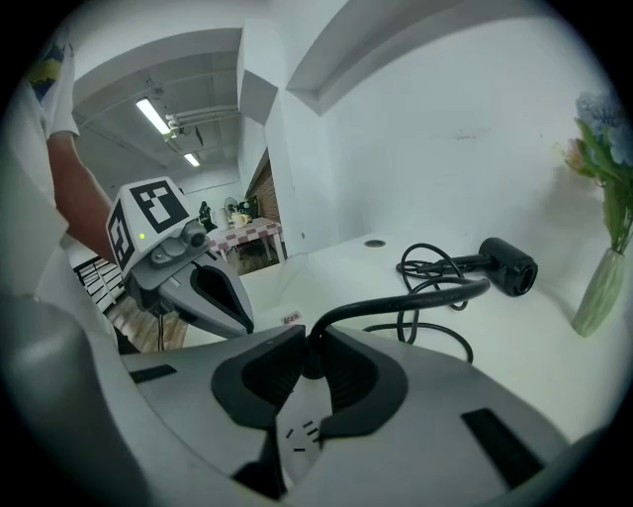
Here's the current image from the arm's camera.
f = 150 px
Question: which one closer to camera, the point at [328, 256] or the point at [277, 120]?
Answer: point at [328, 256]

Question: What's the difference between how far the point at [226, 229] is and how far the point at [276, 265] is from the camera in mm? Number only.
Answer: 1285

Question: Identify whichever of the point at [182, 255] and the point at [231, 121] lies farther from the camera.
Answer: point at [231, 121]

